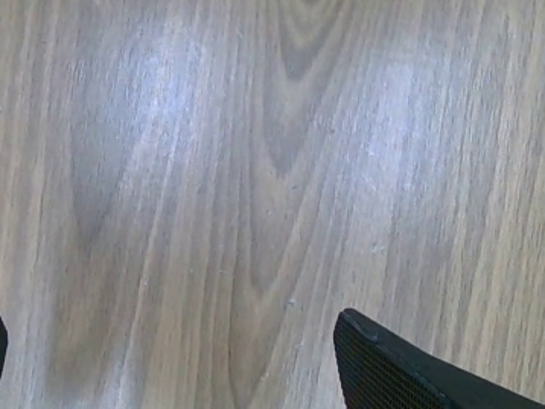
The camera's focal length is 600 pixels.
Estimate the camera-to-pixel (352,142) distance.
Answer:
Approx. 0.229m
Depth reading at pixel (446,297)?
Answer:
Approx. 0.227m
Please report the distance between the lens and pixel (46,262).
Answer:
Approx. 0.209m
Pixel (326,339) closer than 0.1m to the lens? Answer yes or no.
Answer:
No
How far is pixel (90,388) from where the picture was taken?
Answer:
Approx. 0.207m
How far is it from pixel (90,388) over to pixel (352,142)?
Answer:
Approx. 0.132m
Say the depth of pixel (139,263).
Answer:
Approx. 0.214m
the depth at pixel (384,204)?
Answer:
Approx. 0.228m
